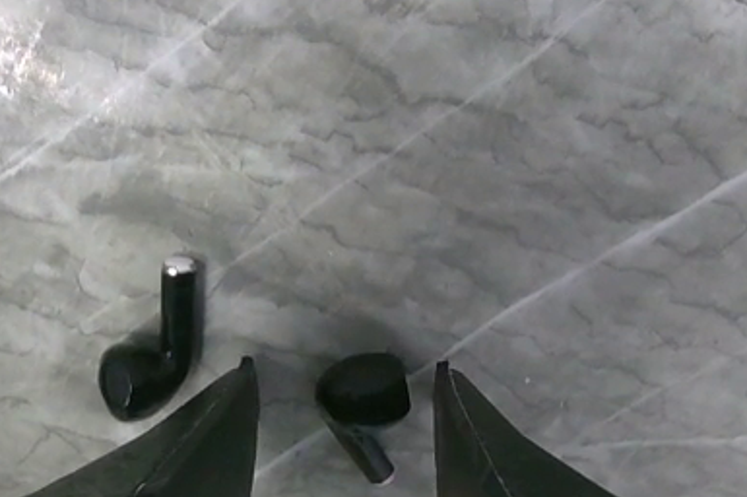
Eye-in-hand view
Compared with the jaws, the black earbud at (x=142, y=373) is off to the left.
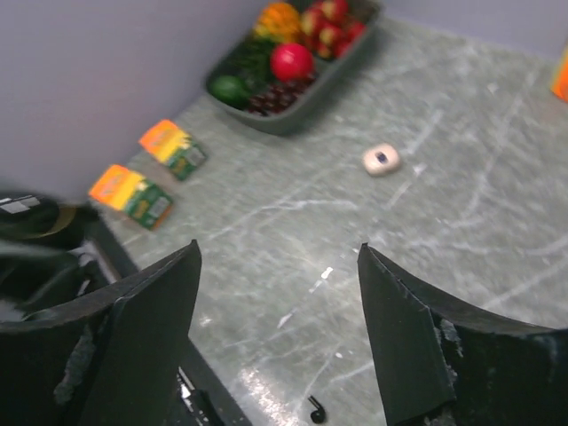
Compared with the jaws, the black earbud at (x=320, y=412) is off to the right.
